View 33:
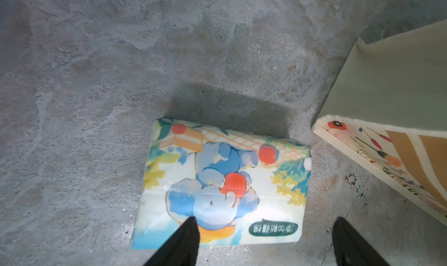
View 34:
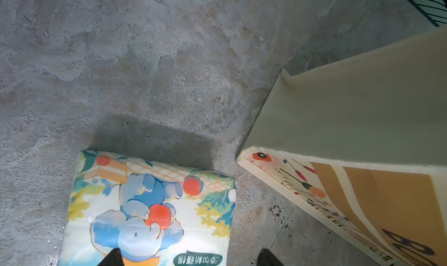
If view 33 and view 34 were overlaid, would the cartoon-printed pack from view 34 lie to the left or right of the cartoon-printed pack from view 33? left
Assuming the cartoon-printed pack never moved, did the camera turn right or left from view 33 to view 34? right
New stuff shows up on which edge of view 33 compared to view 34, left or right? left
